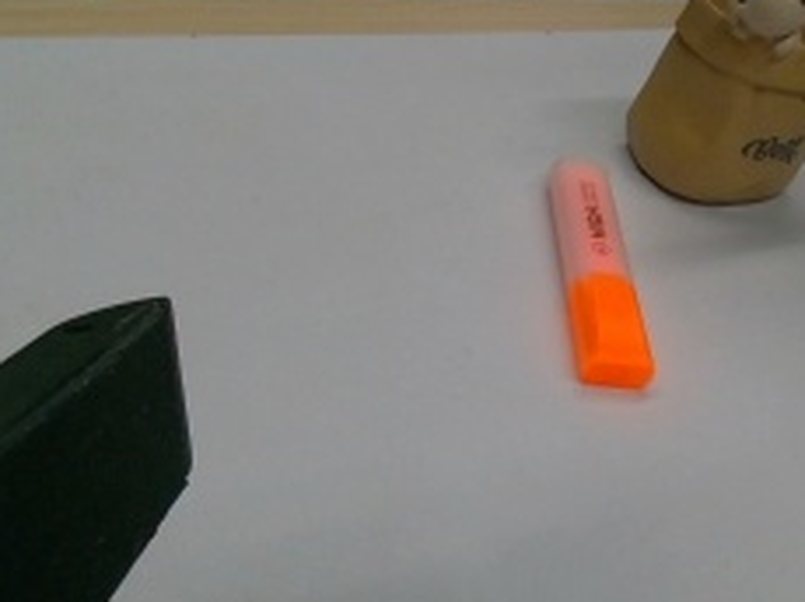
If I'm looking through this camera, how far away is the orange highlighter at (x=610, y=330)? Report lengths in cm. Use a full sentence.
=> The orange highlighter at (x=610, y=330) is at a depth of 25.0 cm.
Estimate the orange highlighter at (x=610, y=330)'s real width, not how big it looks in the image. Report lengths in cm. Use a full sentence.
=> The real-world width of the orange highlighter at (x=610, y=330) is close to 2.5 cm.
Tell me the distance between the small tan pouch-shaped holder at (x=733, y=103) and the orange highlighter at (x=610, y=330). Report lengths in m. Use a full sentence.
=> The Euclidean distance from the small tan pouch-shaped holder at (x=733, y=103) to the orange highlighter at (x=610, y=330) measures 0.125 m.
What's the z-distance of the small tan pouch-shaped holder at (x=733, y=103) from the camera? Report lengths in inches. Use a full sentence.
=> In this image, the depth of the small tan pouch-shaped holder at (x=733, y=103) is roughly 12.2 in.
